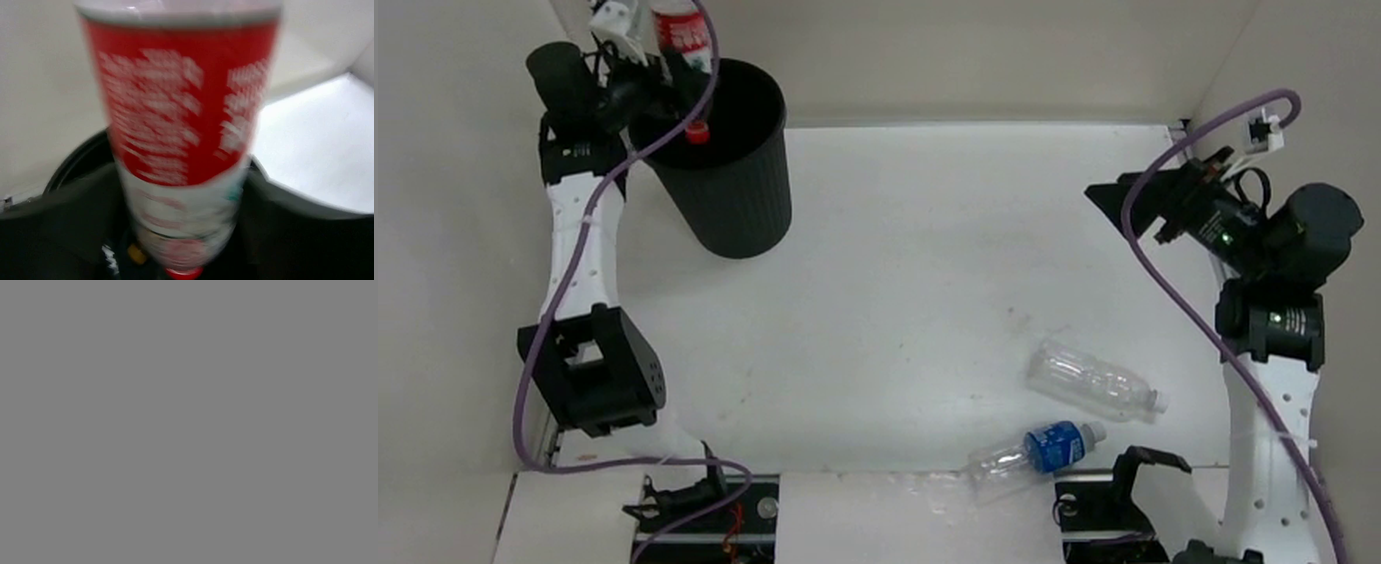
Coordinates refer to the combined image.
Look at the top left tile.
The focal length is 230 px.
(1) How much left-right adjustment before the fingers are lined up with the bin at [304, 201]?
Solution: Approximately 5 cm right.
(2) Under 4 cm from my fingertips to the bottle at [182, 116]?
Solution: no
